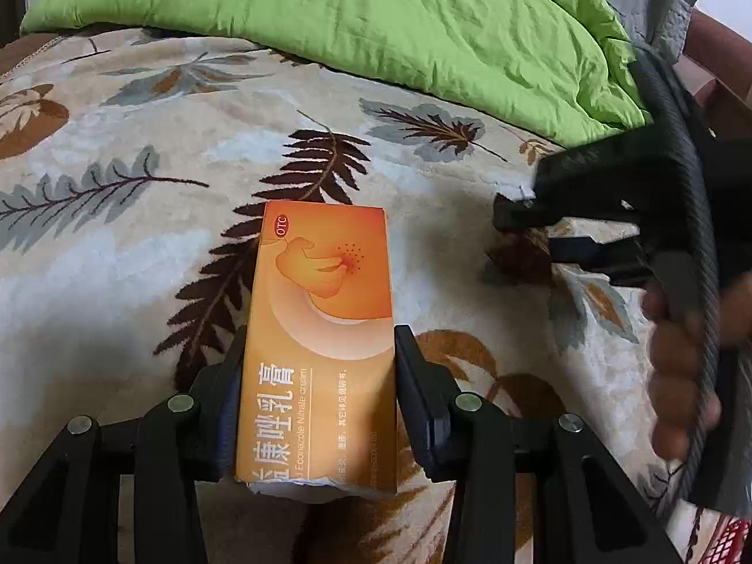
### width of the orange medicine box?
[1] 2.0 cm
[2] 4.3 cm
2

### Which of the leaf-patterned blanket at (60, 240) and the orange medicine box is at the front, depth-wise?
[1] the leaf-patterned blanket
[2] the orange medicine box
2

